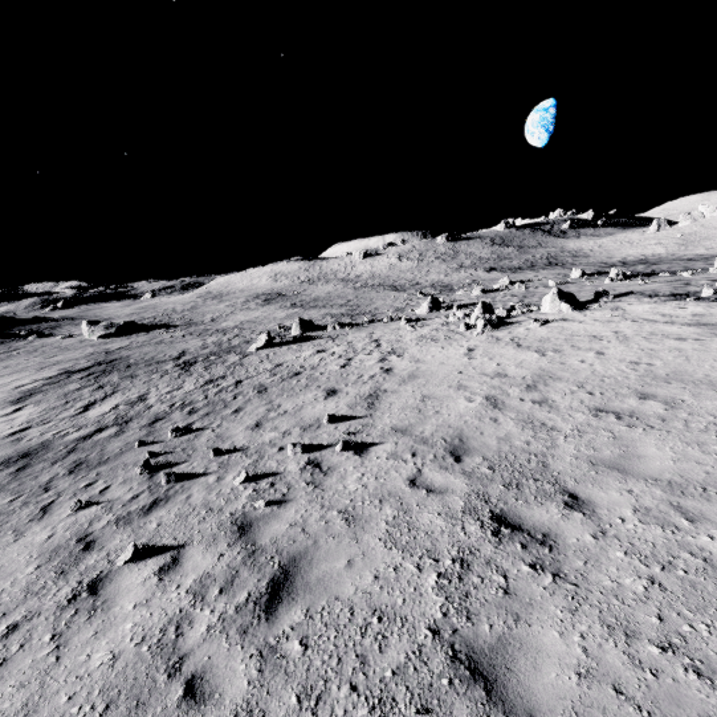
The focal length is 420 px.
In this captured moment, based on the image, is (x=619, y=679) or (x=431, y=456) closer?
(x=619, y=679)

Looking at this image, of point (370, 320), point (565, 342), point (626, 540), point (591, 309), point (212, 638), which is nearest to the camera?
point (212, 638)

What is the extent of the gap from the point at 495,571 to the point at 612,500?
216 cm

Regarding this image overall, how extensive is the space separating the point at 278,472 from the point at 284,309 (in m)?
49.0

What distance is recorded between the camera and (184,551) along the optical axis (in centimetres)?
641

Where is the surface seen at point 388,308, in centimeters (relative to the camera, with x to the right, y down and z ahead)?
(300, -511, 4316)

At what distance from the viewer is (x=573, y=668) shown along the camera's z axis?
12.6ft

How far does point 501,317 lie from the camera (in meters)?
22.4

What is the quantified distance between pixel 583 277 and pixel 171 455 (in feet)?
150

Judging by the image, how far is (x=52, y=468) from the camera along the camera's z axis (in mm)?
11292

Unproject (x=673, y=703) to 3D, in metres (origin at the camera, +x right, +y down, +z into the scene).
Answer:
(2.43, 2.67, 3.46)

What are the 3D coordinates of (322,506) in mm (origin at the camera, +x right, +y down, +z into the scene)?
(-605, 2448, 7018)

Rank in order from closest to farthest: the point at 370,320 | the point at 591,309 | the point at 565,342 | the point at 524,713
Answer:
the point at 524,713 → the point at 565,342 → the point at 591,309 → the point at 370,320

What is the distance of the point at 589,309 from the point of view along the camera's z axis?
61.9 feet

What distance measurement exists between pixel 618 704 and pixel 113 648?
5.04m

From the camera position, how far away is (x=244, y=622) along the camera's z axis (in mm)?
4868

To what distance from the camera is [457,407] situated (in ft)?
33.9

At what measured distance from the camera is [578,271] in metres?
45.7

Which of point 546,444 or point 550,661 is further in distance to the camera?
point 546,444

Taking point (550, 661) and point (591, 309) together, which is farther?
point (591, 309)

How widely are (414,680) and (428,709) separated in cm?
28

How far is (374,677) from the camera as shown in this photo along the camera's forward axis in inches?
158

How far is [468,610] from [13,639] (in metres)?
5.55
